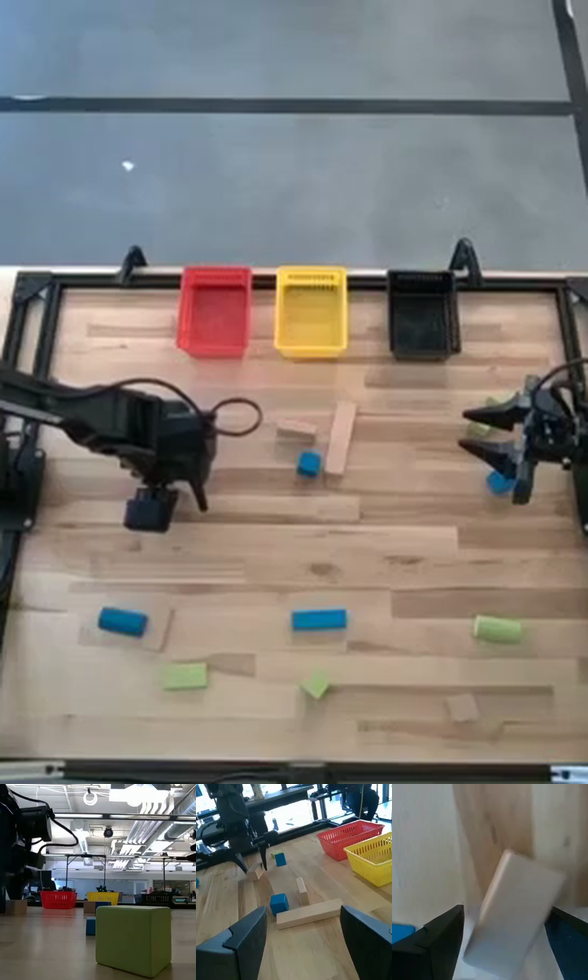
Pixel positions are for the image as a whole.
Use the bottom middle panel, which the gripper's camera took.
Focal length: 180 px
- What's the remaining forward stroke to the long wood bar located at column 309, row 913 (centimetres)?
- Along the tool axis, the long wood bar located at column 309, row 913 sits beyond the tool tip by 17.3cm.
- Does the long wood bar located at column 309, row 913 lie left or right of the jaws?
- With the gripper as reference, the long wood bar located at column 309, row 913 sits to the right.
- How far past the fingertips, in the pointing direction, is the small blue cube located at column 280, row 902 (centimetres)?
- The fingertips would draw level with the small blue cube located at column 280, row 902 after a forward move of 19.9cm.
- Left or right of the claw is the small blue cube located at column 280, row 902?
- With respect to the fingers, the small blue cube located at column 280, row 902 is located on the left.
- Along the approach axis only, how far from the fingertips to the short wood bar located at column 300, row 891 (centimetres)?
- Looking down the gripper's axis, the fingertips are behind the short wood bar located at column 300, row 891 by 22.3cm.
